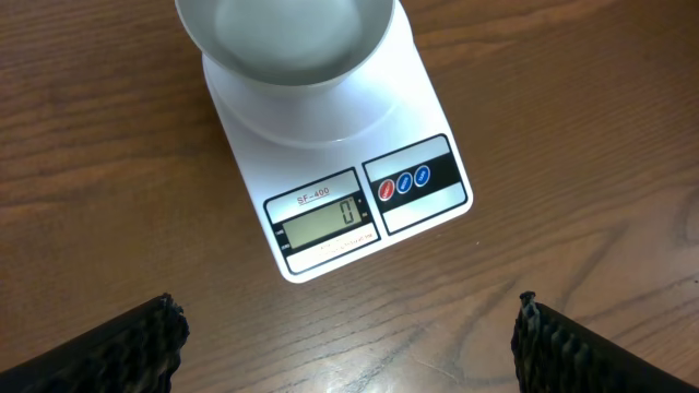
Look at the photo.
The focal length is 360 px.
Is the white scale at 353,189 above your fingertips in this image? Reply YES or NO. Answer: YES
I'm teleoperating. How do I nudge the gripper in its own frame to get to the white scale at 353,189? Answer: 0.001 m right, then 0.033 m down, then 0.156 m forward
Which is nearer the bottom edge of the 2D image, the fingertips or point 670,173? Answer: the fingertips
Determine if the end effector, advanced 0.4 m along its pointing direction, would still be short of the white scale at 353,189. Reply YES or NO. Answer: NO
